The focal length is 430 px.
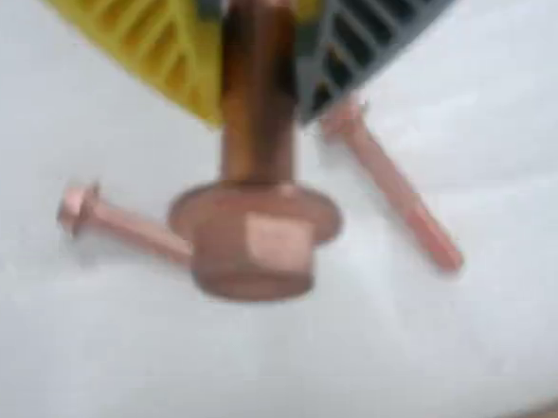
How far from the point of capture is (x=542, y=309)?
0.288 m

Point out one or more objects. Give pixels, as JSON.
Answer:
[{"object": "copper held bolt", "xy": [256, 234]}]

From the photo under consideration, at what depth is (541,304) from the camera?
288 mm

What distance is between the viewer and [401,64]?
30.9 centimetres

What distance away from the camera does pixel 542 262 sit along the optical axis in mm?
290
